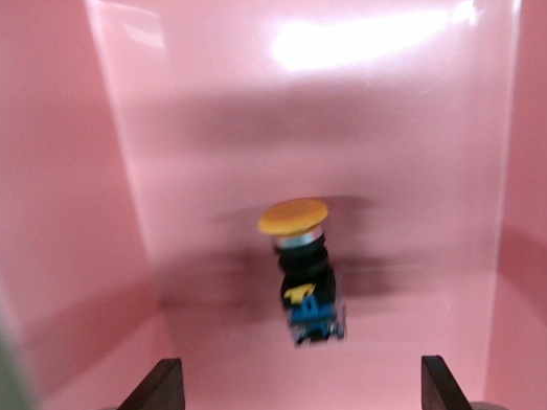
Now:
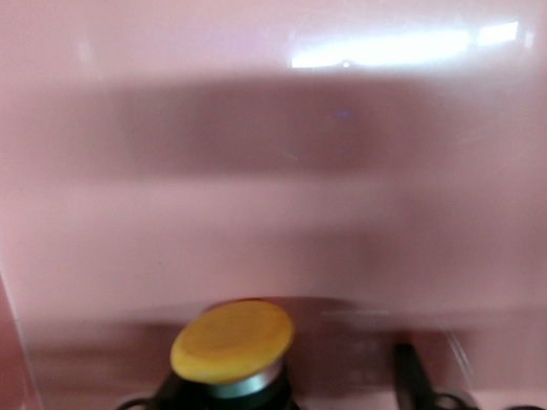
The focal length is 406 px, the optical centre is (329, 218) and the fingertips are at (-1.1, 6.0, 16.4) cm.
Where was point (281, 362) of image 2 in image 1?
[324, 231]
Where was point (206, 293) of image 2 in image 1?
[271, 198]
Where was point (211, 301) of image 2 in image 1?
[274, 203]
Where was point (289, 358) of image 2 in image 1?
[324, 238]
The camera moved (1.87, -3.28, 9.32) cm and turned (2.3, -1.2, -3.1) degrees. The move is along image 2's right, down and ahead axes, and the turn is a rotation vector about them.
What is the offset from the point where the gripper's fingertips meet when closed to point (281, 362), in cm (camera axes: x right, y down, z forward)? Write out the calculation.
Same point in image 1: (324, 231)
Lens distortion: small
Without the rotation = (324, 231) rotated by (-2.3, 1.2, 3.1) degrees = (331, 247)
Shift in y = 247 - 362 = -115 px
Pixels from centre = 247 - 218 = 29 px
Depth = (focal length · move down - pixels from centre · move ahead) / shift = (406 · (-3.28) - 29 · 9.32) / (-115) = (-1331.68 - 270.28) / (-115) = -1601.96 / (-115) = 13.9 cm
Right of the camera = (x - centre x) · depth / focal length = (281 - 329) · 13.9 / 406 = -1.6 cm
Down from the camera = (y - centre y) · depth / focal length = (362 - 218) · 13.9 / 406 = 4.9 cm
Offset = (right, down, depth) - fingertips = (-1.6, 4.9, 13.9) - (-1.1, 6.0, 16.4) = (-0.5, -1.1, -2.5) cm
Between the fingers? maybe
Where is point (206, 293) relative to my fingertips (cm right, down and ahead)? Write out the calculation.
Same point in image 1: (271, 198)
Lens distortion: small
Without the rotation = (271, 198) rotated by (-2.3, 1.2, 3.1) degrees = (280, 211)
Shift in y = 211 - 293 = -82 px
Pixels from centre = 211 - 218 = -7 px
Depth = (focal length · move down - pixels from centre · move ahead) / shift = (406 · (-3.28) - (-7) · 9.32) / (-82) = (-1331.68 - (-65.24)) / (-82) = -1266.44 / (-82) = 15.4 cm
Right of the camera = (x - centre x) · depth / focal length = (206 - 329) · 15.4 / 406 = -4.7 cm
Down from the camera = (y - centre y) · depth / focal length = (293 - 218) · 15.4 / 406 = 2.8 cm
Offset = (right, down, depth) - fingertips = (-4.7, 2.8, 15.4) - (-1.1, 6.0, 16.4) = (-3.6, -3.2, -1.0) cm
Between the fingers? no
